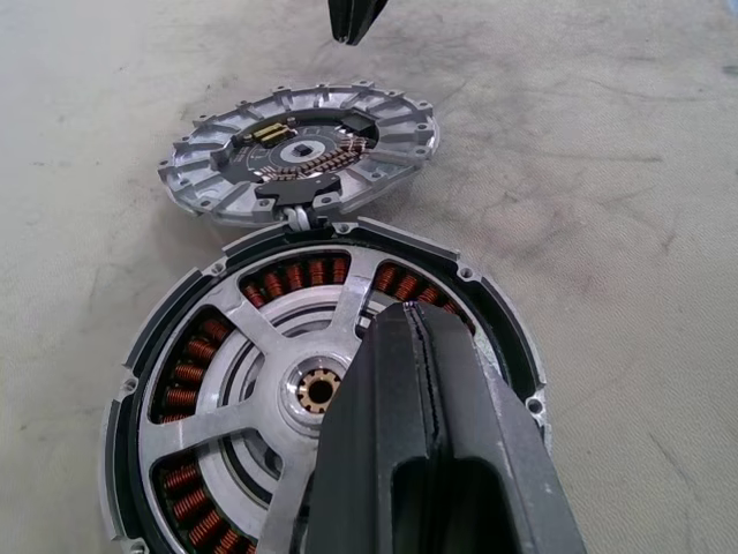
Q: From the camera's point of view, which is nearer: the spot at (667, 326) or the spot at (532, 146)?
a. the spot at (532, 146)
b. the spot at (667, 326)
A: b
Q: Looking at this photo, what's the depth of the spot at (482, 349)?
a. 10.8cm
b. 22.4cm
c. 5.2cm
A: a
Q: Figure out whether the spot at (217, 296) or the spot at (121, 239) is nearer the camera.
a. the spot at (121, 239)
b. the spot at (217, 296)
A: b
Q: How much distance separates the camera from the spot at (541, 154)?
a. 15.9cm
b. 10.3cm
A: a
